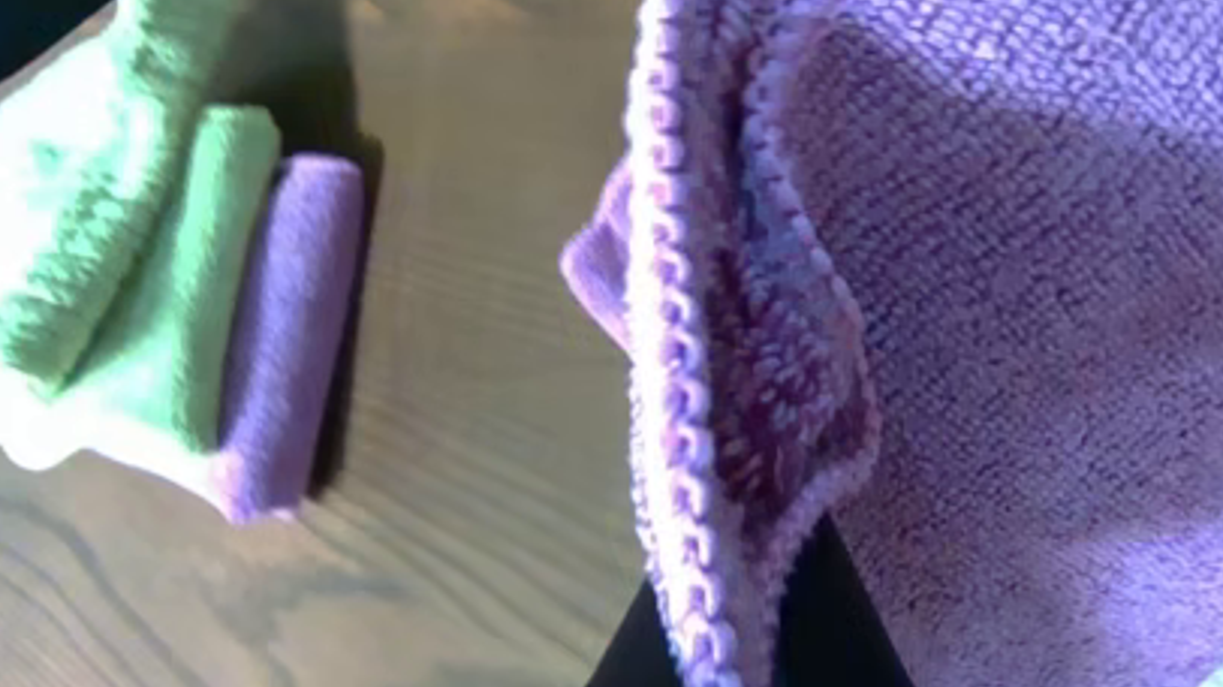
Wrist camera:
Input: Looking at this picture, how long is the pink-purple cloth @ (x=305, y=257) (mm)? Use a full sentence.
Output: The length of the pink-purple cloth @ (x=305, y=257) is about 119 mm.
Input: What is the depth value of the lime-green cloth @ (x=137, y=402) (mm)? Use a full sentence.
Output: The distance from the camera to the lime-green cloth @ (x=137, y=402) is 293 mm.
Input: What's the camera depth reading for the pink-purple cloth @ (x=305, y=257) (mm)? Use a full sentence.
Output: Measured from the camera, the pink-purple cloth @ (x=305, y=257) is 315 mm away.
